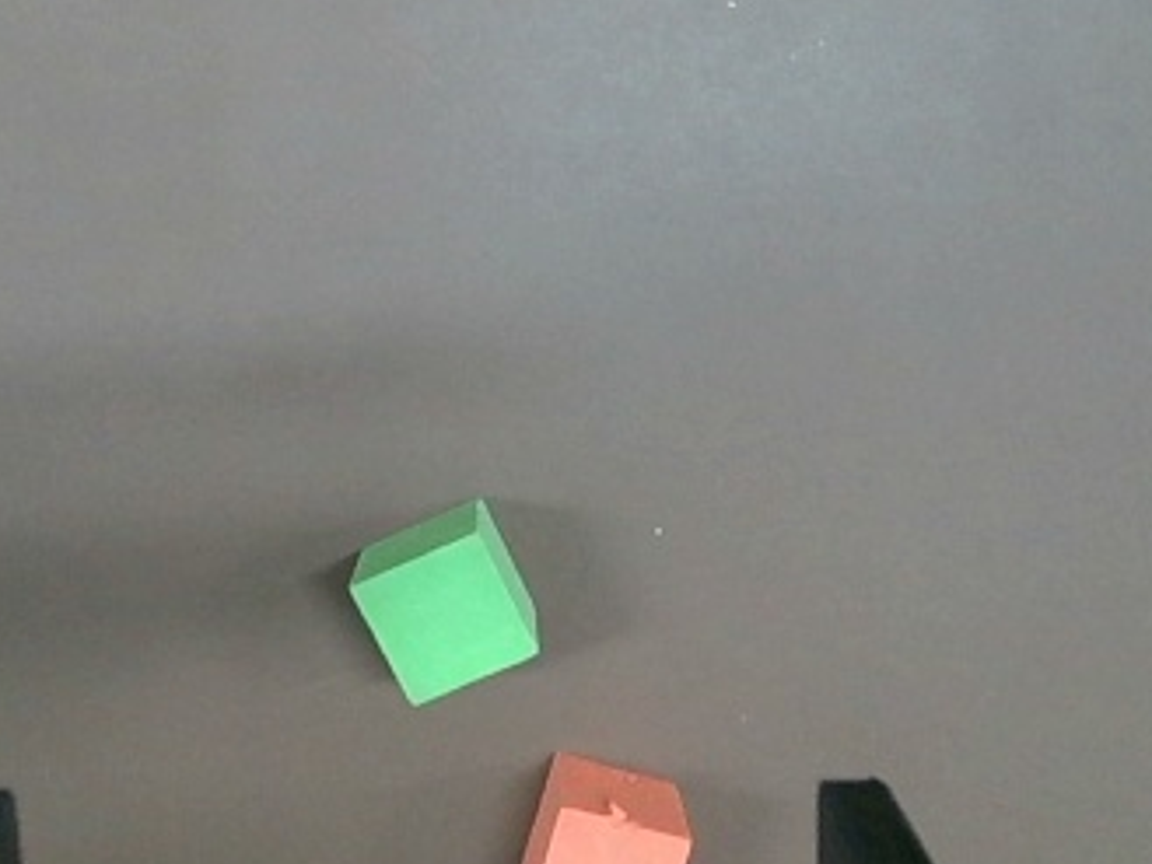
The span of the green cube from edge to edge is 0.065 metres.
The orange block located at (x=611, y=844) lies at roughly 0.580 metres from the camera.
